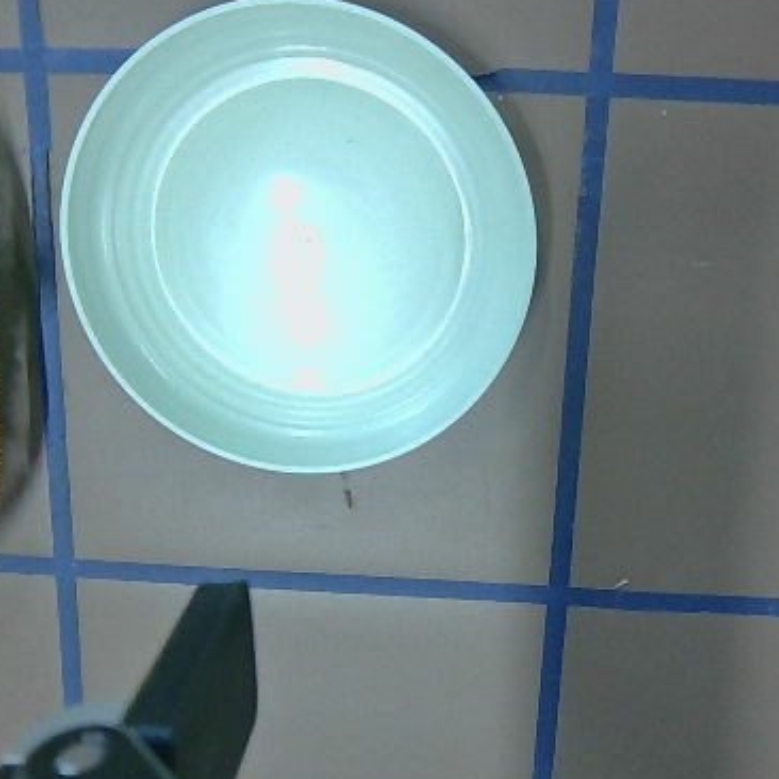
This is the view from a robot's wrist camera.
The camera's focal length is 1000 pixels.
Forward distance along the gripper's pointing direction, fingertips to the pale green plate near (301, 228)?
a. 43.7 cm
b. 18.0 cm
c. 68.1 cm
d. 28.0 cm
d

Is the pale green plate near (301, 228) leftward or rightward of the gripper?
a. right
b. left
b

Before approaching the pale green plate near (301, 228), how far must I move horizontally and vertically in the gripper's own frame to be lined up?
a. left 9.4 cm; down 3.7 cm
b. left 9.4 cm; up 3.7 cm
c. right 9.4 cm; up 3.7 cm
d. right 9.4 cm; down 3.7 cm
b

